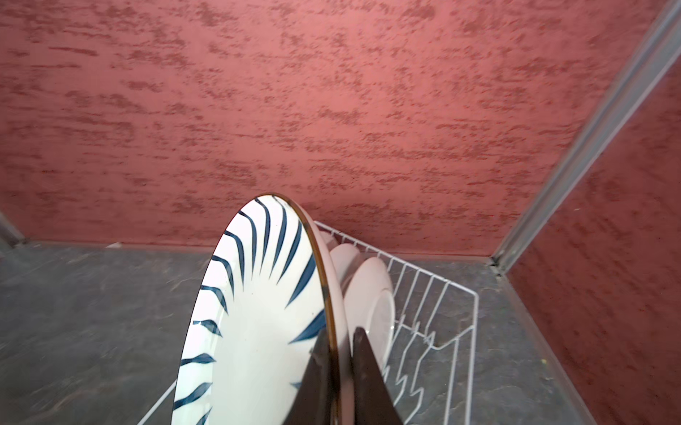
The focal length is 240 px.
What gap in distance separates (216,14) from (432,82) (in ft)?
1.047

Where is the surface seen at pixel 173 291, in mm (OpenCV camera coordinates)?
(-342, 150, 498)

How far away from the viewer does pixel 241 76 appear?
36.1cm

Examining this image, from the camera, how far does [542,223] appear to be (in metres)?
0.552

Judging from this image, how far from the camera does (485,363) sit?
45.3 cm

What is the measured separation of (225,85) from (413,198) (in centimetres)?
40.2

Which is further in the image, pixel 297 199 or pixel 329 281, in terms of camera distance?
pixel 297 199

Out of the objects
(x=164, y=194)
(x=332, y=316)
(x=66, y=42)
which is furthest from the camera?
(x=164, y=194)

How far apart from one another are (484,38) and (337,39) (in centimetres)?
21.1

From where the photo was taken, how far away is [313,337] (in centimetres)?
12.9

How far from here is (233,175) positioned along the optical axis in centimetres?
47.3

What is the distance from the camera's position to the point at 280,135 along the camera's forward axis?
1.387 ft

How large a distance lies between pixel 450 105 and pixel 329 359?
43.0 centimetres

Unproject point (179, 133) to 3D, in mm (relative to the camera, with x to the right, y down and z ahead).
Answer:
(-279, -129, 415)

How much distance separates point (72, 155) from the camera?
0.439 metres

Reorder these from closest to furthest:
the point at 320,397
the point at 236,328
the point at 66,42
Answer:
the point at 320,397 → the point at 236,328 → the point at 66,42

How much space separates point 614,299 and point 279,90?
64.4 centimetres

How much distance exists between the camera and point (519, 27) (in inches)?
13.37

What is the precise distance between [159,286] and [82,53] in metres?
0.391

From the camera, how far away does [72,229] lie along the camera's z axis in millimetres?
558

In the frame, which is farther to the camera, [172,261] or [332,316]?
[172,261]

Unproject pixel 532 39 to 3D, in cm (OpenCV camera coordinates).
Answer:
(28.0, -23.7, 35.0)

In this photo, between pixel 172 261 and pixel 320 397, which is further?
pixel 172 261
